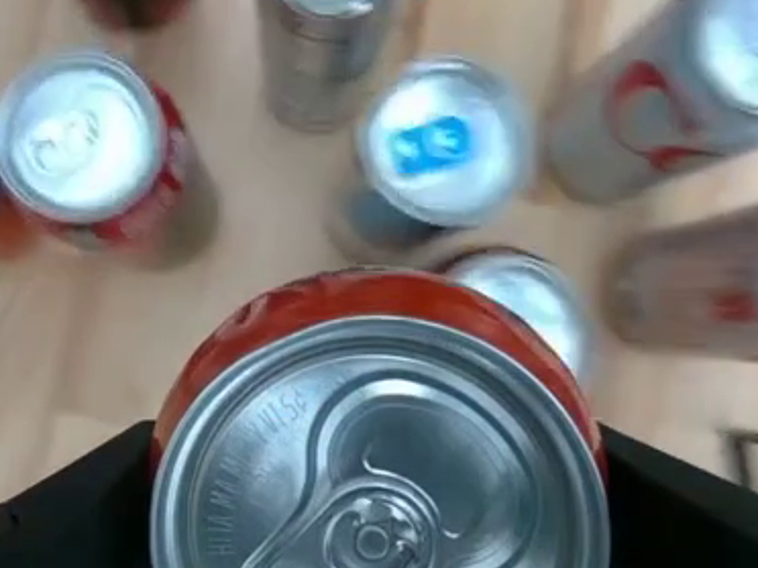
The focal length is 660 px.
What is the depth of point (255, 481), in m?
0.083
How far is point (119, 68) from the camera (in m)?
0.212
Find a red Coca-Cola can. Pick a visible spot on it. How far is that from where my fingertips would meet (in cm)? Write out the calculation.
Where the fingertips would meet: pixel (373, 444), depth ≈ 10.9 cm
Red Coca-Cola can: pixel (92, 145), depth ≈ 21.0 cm
Ahead = object depth - fingertip depth = 21.0 - 10.9 = 10.1 cm
Right of the fingertips ≈ -8.0 cm
Down from the fingertips ≈ -7.8 cm
Distance = √(ahead² + right² + down²) = √(10.1² + (-8.0)² + (-7.8)²) = 15.1 cm
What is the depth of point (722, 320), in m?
0.252
